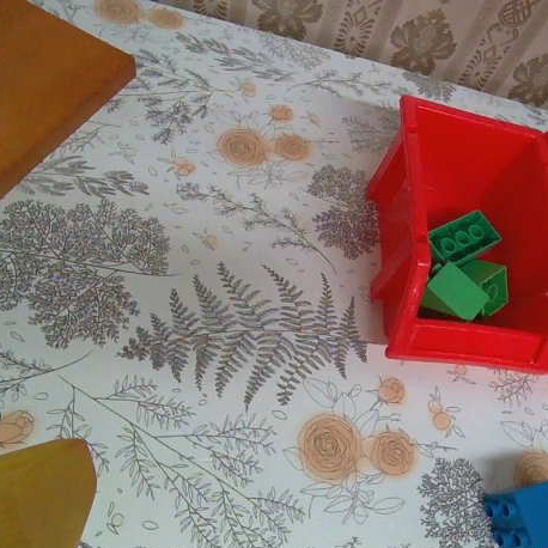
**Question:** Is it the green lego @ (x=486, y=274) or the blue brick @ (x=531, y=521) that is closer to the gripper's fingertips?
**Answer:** The blue brick.

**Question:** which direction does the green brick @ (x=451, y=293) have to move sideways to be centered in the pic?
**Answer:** Left.

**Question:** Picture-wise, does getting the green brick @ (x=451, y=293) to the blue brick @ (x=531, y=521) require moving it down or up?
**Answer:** Down.

